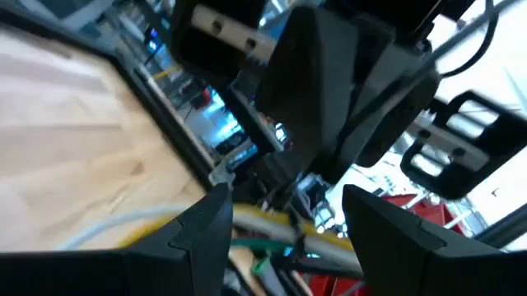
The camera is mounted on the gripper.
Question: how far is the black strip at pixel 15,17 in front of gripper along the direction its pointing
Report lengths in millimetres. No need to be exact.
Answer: 245 millimeters

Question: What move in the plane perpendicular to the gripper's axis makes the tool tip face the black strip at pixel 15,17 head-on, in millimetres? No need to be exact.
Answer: left: 303 millimeters and up: 96 millimeters

